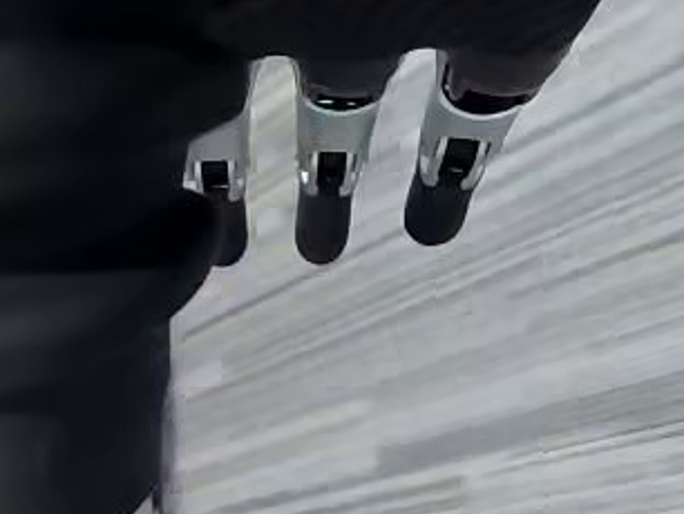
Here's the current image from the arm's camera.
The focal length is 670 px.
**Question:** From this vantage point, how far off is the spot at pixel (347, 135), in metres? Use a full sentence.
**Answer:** From where the picture was taken, the spot at pixel (347, 135) is about 0.17 m away.

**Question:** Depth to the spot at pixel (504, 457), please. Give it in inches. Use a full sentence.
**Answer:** The z-distance from the camera to the spot at pixel (504, 457) is 25 in.

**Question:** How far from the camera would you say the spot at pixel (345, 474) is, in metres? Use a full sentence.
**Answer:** From where the picture was taken, the spot at pixel (345, 474) is about 0.71 m away.

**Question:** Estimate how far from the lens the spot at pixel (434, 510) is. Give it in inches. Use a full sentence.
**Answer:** The spot at pixel (434, 510) is at a depth of 25 in.

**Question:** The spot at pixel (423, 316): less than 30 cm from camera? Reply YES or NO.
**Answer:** NO

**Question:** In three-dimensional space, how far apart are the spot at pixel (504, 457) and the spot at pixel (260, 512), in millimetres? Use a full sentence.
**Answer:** The distance from the spot at pixel (504, 457) to the spot at pixel (260, 512) is 296 mm.

